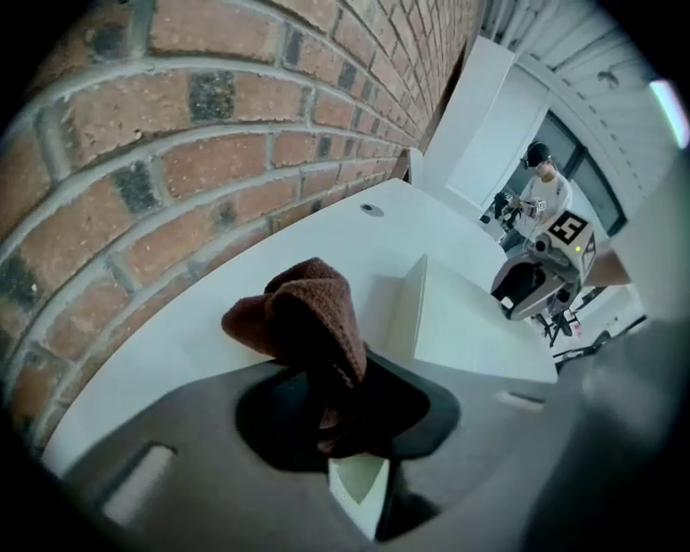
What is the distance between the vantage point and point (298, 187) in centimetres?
23.4

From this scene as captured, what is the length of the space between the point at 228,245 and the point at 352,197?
0.305 metres

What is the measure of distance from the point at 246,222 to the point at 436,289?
0.240m

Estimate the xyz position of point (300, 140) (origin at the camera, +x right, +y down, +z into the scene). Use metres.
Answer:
(-0.058, -0.173, 0.178)

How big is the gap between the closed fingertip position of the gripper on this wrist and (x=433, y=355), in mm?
67

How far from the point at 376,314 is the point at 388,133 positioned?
0.526 m

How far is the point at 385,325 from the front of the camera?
18.7 cm

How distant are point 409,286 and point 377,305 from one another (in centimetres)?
4.8

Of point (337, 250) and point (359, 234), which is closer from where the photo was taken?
point (337, 250)

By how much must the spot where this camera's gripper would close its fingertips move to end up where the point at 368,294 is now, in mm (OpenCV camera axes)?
(24, -23, 99)

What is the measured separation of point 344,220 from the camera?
0.305 m

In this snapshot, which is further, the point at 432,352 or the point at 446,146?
the point at 446,146

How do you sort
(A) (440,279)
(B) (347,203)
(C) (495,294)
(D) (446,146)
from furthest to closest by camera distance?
1. (D) (446,146)
2. (B) (347,203)
3. (C) (495,294)
4. (A) (440,279)

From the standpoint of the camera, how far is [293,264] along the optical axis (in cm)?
20.5

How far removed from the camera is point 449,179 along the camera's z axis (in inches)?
38.38

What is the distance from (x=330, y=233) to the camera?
0.880ft

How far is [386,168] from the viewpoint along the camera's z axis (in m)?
0.604

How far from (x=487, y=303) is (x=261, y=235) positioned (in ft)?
1.091

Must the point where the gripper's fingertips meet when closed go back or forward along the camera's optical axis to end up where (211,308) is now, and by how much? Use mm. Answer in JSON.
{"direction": "forward", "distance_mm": 29}

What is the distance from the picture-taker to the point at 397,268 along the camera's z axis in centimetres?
26.0

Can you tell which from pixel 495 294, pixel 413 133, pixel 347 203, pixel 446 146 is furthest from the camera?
pixel 446 146

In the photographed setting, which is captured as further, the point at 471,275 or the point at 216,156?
the point at 471,275

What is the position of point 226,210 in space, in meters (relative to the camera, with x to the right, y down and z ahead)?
(-0.128, -0.067, 0.151)

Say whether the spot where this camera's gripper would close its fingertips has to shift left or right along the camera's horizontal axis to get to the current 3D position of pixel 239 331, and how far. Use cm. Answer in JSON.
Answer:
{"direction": "left", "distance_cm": 7.2}

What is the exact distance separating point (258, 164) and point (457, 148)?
132.0 cm

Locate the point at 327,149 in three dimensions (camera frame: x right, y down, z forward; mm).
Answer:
(-28, -205, 235)

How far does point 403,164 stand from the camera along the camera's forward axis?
68.1 cm
